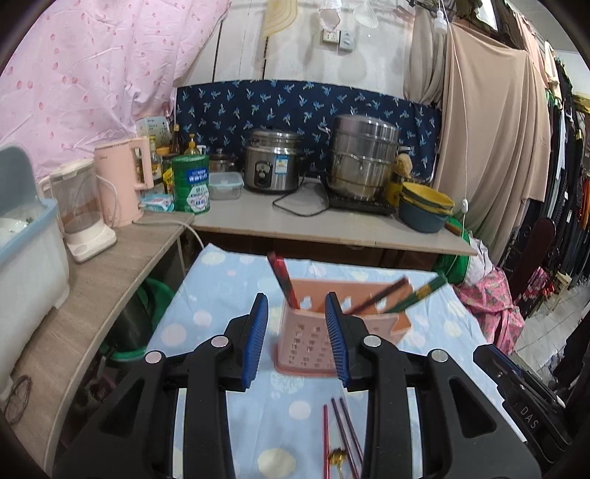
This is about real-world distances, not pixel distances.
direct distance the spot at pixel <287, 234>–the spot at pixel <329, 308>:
54.8 cm
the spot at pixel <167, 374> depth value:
6.1 cm
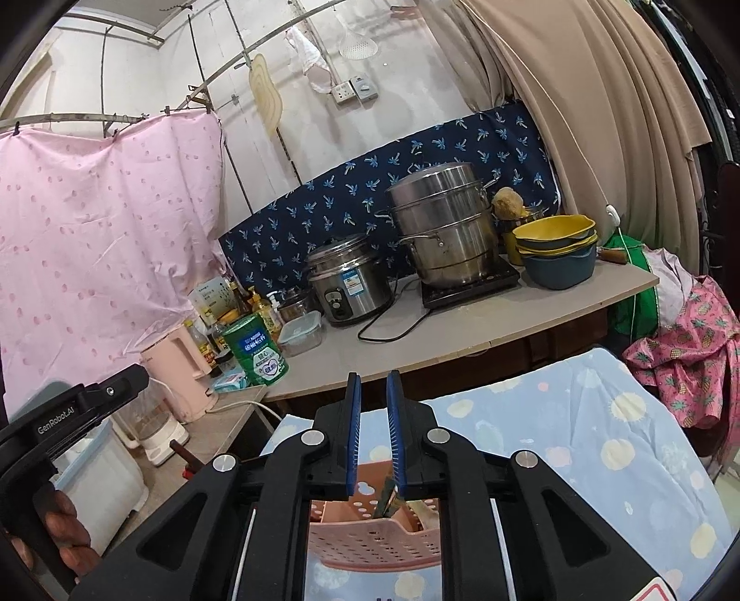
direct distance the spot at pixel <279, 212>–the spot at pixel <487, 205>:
82.1 cm
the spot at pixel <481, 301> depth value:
73.6 cm
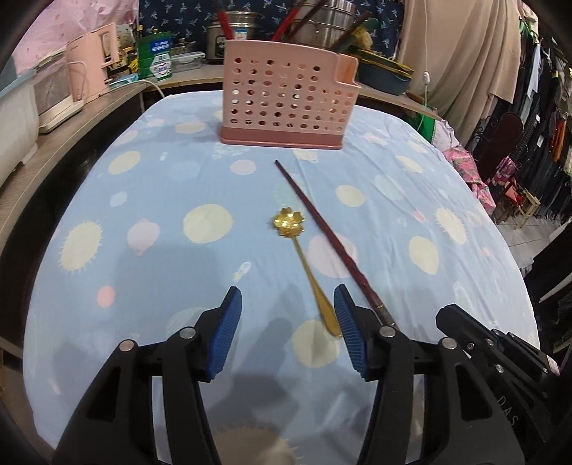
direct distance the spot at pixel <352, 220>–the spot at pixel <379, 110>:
73.9 cm
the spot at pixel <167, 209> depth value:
19.4 cm
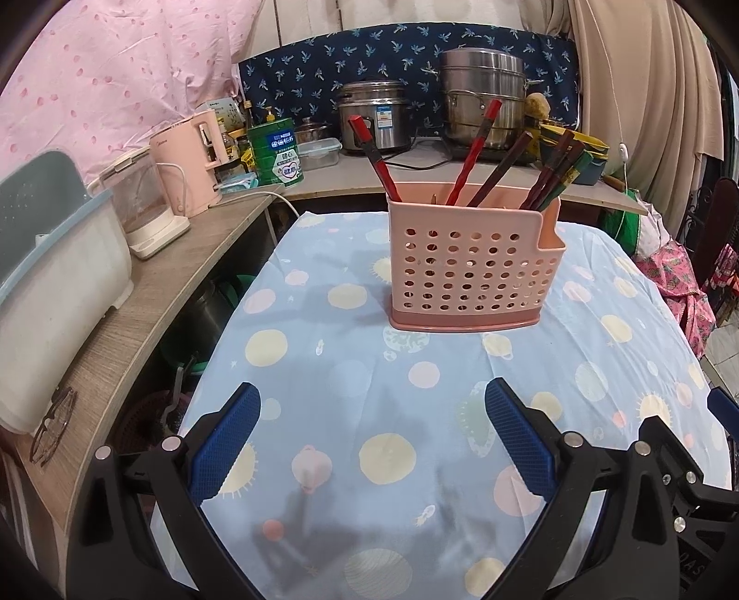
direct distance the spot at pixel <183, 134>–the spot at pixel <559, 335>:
80.0 cm
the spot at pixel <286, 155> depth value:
64.5 cm
